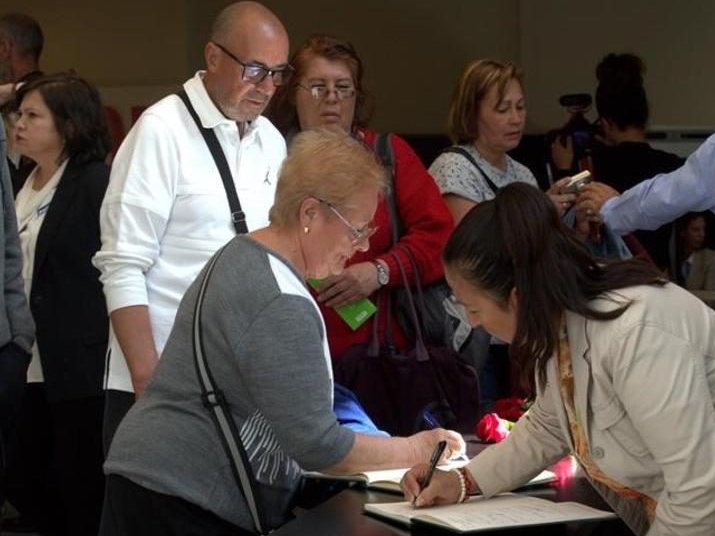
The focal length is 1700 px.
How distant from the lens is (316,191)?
3181 millimetres

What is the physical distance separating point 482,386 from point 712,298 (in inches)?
122

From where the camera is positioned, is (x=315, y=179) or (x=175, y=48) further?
(x=175, y=48)

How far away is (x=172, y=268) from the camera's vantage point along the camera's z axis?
13.5ft

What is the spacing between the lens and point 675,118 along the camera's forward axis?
12.0m

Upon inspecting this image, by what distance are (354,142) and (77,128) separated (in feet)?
6.46

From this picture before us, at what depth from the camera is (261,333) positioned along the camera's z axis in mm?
3056

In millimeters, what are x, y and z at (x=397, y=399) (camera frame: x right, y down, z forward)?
(109, 359, 4652)

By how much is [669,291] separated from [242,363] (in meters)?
0.77

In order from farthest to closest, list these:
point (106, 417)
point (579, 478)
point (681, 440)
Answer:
point (106, 417)
point (579, 478)
point (681, 440)

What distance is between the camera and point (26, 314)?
13.8 ft

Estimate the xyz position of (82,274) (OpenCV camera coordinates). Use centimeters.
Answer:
(-80, 2, 491)

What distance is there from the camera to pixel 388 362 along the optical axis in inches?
184

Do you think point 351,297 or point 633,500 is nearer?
point 633,500

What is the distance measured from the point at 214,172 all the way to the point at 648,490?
5.23 ft

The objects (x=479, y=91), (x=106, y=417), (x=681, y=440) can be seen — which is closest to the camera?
(x=681, y=440)

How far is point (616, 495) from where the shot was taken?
3071 millimetres

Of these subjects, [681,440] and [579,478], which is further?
[579,478]

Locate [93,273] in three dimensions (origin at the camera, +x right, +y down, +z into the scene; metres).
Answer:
(-0.77, 0.02, 4.94)

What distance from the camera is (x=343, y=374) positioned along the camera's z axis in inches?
185

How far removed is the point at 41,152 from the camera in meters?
5.12

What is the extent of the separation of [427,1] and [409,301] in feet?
29.7

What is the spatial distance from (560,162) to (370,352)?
3.11 metres
